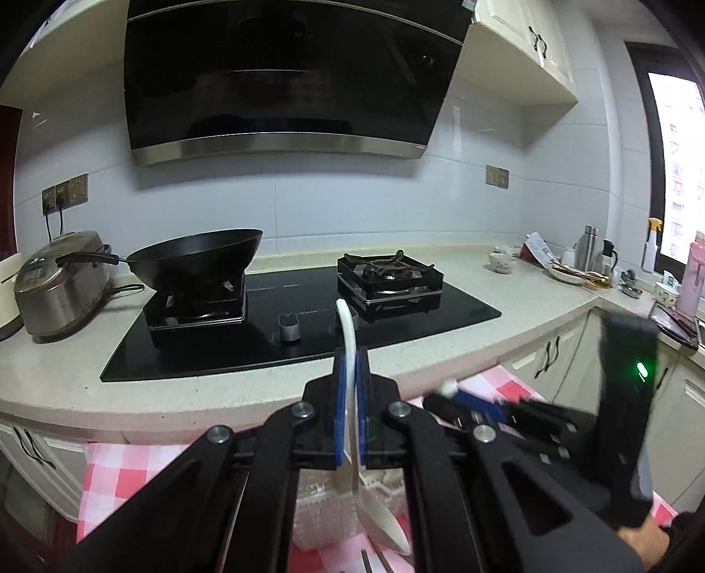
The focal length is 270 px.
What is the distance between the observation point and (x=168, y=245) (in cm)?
55.5

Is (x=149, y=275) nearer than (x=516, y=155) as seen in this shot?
Yes

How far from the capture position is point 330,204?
0.864m

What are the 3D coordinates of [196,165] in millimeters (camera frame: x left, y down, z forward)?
(467, -378, 662)

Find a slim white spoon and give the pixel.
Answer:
[353, 397]

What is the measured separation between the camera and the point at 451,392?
0.589 ft

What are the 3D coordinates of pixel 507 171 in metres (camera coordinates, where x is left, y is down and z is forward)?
(-0.762, -0.581, 1.079)

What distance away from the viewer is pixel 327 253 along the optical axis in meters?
0.901

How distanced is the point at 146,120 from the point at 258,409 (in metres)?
0.724

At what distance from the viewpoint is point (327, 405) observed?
85 millimetres

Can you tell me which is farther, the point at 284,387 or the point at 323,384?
the point at 284,387

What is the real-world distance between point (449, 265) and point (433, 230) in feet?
0.628

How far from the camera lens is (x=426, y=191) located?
96.8cm

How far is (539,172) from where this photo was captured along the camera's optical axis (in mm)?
1034

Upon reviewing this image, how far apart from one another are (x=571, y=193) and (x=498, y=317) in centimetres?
92.2

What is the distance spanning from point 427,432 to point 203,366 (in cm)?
38.9

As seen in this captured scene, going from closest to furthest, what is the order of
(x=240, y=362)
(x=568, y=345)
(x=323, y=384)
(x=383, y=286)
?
(x=323, y=384)
(x=240, y=362)
(x=383, y=286)
(x=568, y=345)

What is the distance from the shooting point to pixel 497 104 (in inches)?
36.70
